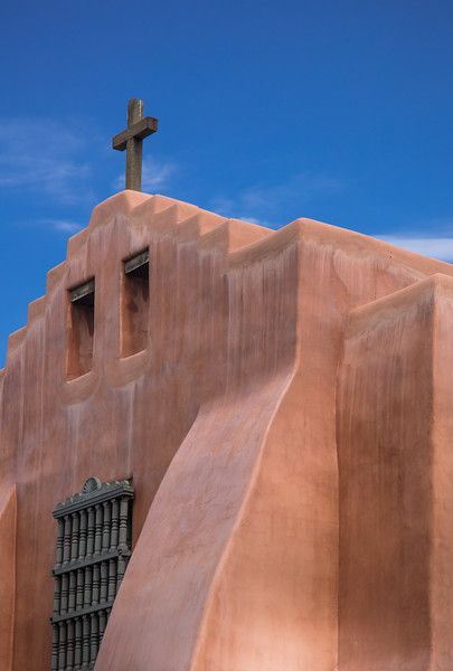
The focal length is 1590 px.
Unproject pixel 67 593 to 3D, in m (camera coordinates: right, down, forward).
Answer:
(-1.70, 2.76, 17.05)

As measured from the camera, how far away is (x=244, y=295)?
15.4 meters

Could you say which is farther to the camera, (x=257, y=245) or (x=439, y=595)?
(x=257, y=245)

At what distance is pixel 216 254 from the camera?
15.9 m

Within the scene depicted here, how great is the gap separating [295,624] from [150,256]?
4847 mm

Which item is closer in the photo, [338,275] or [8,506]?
[338,275]

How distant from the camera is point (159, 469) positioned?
633 inches

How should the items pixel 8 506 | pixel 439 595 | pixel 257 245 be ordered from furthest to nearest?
pixel 8 506 → pixel 257 245 → pixel 439 595

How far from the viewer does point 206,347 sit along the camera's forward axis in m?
15.7

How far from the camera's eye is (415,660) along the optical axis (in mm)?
12906

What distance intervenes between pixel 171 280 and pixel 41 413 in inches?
116

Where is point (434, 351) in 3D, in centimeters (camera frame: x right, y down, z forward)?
(177, 14, 1355)

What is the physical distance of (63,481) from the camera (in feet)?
58.2

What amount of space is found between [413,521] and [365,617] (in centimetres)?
100

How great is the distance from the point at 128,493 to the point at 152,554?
1.60 m

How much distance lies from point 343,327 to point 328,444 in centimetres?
113

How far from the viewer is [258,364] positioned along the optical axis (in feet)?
49.0

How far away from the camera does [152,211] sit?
17141mm

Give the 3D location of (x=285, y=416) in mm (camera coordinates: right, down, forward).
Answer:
(531, 727, 14242)

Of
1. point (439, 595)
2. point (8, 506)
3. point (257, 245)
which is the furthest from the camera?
point (8, 506)

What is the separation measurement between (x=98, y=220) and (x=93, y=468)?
9.54ft

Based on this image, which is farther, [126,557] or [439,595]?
[126,557]

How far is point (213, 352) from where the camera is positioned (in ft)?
51.2
